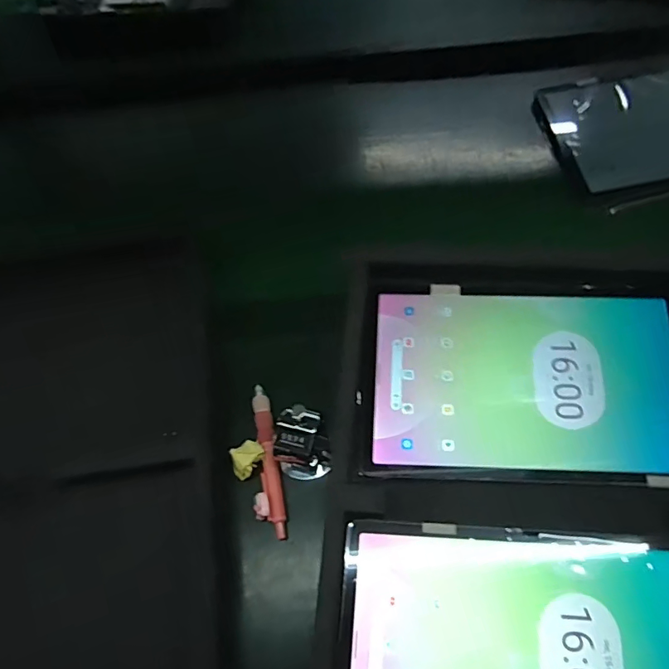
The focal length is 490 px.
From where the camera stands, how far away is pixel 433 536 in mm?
328

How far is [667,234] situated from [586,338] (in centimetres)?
14.2

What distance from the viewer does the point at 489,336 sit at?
400mm

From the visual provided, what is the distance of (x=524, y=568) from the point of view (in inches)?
12.33

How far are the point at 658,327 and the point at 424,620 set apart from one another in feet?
0.98

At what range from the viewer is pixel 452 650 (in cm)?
29.0

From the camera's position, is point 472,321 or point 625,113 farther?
point 625,113

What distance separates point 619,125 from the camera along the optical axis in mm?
547

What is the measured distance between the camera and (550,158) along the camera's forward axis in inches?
21.54

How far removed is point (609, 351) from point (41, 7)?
819mm

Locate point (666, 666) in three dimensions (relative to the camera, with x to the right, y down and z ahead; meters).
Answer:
(0.222, 0.222, 0.281)

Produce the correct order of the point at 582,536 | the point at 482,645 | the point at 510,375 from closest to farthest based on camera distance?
1. the point at 482,645
2. the point at 582,536
3. the point at 510,375

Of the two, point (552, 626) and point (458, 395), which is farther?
point (458, 395)

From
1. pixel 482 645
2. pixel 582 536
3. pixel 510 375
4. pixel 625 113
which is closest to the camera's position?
pixel 482 645

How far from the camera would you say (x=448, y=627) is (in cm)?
29.8

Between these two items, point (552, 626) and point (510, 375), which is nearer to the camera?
point (552, 626)

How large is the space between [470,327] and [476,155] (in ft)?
0.78

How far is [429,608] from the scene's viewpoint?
0.999ft

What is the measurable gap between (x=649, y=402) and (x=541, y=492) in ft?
0.39

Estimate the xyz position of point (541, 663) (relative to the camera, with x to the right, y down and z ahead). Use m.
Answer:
(0.137, 0.217, 0.283)

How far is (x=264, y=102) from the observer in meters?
0.76

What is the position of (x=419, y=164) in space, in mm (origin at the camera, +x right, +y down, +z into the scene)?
(92, -169, 558)

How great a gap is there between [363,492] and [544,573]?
13.9cm
